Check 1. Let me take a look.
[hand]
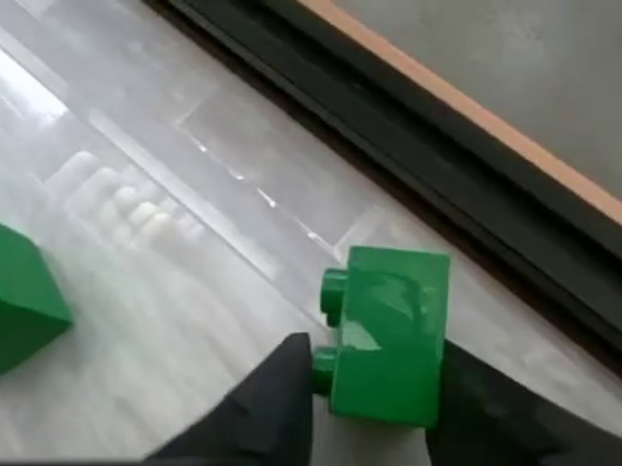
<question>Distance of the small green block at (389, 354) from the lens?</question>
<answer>93 millimetres</answer>
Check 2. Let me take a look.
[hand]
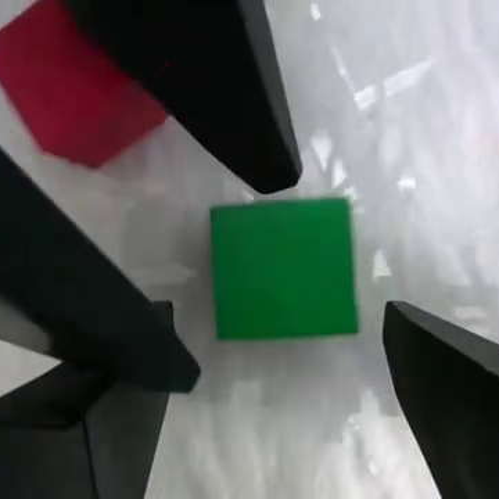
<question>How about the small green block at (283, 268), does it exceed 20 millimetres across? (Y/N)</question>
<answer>Y</answer>
